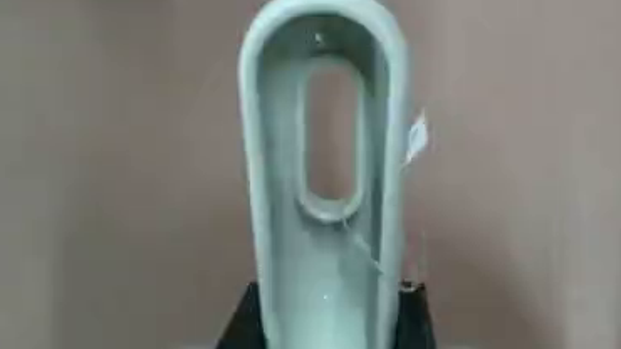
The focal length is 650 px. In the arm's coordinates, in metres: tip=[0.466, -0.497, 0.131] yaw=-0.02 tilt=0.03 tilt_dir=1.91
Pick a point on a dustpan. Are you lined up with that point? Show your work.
Dustpan: pixel (324, 333)
Spot straight below the gripper: (339, 317)
Error right in the picture ≈ -0.002 m
Error up in the picture ≈ 0.002 m
Picture right, in the arm's axes = (cos(yaw), sin(yaw)) = (cos(-0.02), sin(-0.02)) = (1.000, -0.020)
Picture up, in the arm's axes = (-sin(yaw), cos(yaw)) = (0.020, 1.000)
Move = error right · picture right + error up · picture up = -0.002 · (1.000, -0.020) + 0.002 · (0.020, 1.000) = (-0.002, 0.002) m
Goal = tip + move = (0.466, -0.497) + (-0.002, 0.002) = (0.464, -0.495) m
Distance to move = √((-0.002)² + 0.002²) = 0.003 m
Lined up (within 0.02 m)? 0.003 < 0.02, so yes
